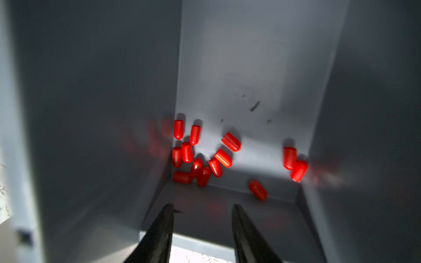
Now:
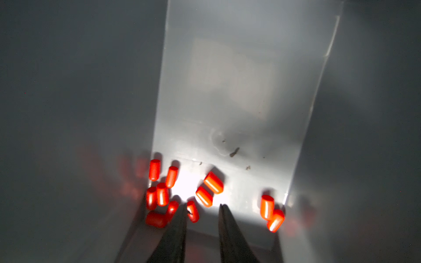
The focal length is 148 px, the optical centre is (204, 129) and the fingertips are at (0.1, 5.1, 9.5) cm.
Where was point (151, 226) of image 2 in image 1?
[178, 183]
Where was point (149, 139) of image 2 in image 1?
[172, 102]
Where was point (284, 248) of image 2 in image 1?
[309, 198]
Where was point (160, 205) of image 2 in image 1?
[186, 161]
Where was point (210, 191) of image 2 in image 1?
[229, 152]
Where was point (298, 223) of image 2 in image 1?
[322, 172]
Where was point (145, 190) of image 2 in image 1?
[171, 148]
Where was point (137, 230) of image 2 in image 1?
[165, 186]
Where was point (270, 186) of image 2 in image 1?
[292, 137]
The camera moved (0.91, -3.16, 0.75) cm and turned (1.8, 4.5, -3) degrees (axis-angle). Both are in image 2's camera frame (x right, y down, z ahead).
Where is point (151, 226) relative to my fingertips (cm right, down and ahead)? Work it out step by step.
Match in image 1: (178, 183)
Lens distortion: small
Without the rotation = (178, 183) rotated by (-1.8, -4.5, 3) degrees = (162, 188)
Parallax in y = 188 - 226 = -38 px
Pixels from centre = 188 - 129 = 59 px
Depth = (focal length * move down - pixels from centre * move ahead) / parallax = (148 * (-3.16) - 59 * 0.75) / (-38) = (-467.68 - 44.25) / (-38) = -511.93 / (-38) = 13.5 cm
Right of the camera: about -4.8 cm
Down from the camera: about 8.4 cm
Offset = (right, down, depth) - fingertips = (-4.8, 8.4, 13.5) - (0.1, 5.1, 9.5) = (-4.9, 3.3, 4.0) cm
Between the fingers? no
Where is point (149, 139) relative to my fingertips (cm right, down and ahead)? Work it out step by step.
Match in image 1: (172, 102)
Lens distortion: small
Without the rotation = (172, 102) rotated by (-1.8, -4.5, 3) degrees = (161, 104)
Parallax in y = 104 - 139 = -35 px
Pixels from centre = 104 - 129 = -25 px
Depth = (focal length * move down - pixels from centre * move ahead) / parallax = (148 * (-3.16) - (-25) * 0.75) / (-35) = (-467.68 - (-18.75)) / (-35) = -448.93 / (-35) = 12.8 cm
Right of the camera = (x - centre x) * depth / focal length = (149 - 204) * 12.8 / 148 = -4.8 cm
Down from the camera = (y - centre y) * depth / focal length = (139 - 129) * 12.8 / 148 = 0.9 cm
Offset = (right, down, depth) - fingertips = (-4.8, 0.9, 12.8) - (0.1, 5.1, 9.5) = (-4.9, -4.2, 3.3) cm
Between the fingers? no
